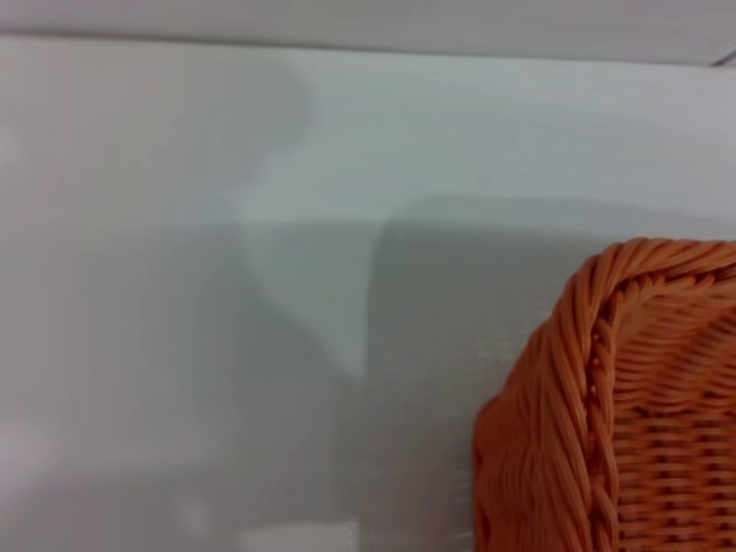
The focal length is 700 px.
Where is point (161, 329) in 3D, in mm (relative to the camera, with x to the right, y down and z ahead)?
(-73, 19, 258)

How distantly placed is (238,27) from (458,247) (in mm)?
124

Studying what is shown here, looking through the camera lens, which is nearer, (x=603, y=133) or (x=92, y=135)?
(x=92, y=135)

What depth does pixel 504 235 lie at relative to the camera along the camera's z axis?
30.2 cm

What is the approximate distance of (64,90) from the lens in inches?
10.36

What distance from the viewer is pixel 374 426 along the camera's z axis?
0.891 feet

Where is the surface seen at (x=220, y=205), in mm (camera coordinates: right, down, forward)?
(-54, -29, 272)

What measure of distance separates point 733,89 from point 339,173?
0.217 metres

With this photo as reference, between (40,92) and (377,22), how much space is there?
0.128 meters

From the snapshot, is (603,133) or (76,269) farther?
(603,133)

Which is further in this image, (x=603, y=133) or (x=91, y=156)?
(x=603, y=133)

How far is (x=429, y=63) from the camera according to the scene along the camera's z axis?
30.6 cm

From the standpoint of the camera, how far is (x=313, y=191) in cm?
28.5

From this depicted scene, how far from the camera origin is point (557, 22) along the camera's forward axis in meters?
0.285

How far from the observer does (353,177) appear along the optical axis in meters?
0.291

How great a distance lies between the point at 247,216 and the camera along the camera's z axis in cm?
27.5

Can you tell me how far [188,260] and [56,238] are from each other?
46 millimetres
